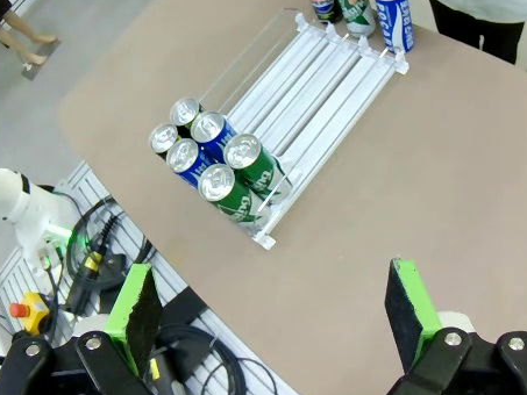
A grasp on the green can @ <220, 188> requires a jaw opening of about 4.5 centimetres.
The camera is separated from the green can @ <220, 188> by 52.6 centimetres.
